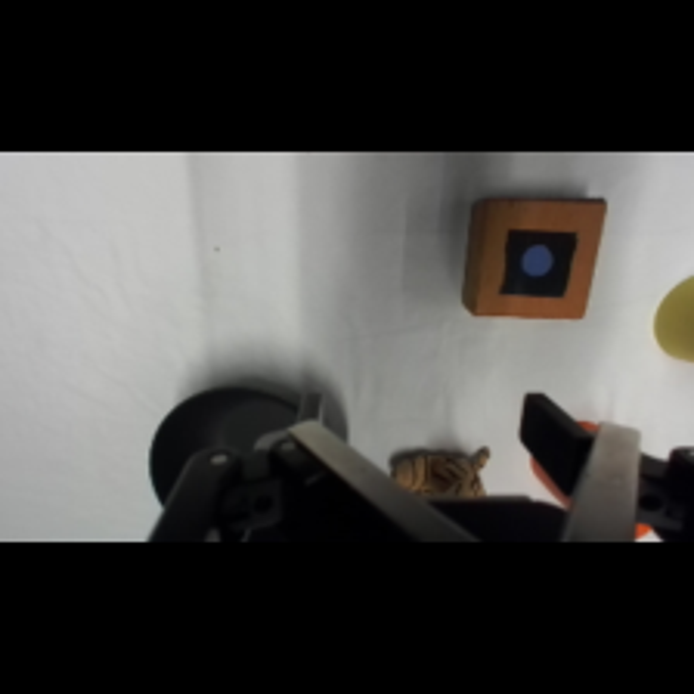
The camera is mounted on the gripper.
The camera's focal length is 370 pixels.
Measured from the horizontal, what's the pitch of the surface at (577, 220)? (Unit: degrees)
1

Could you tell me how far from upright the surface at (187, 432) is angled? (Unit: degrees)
25

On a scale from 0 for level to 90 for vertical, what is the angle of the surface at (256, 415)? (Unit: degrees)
4

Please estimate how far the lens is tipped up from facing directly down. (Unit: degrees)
16

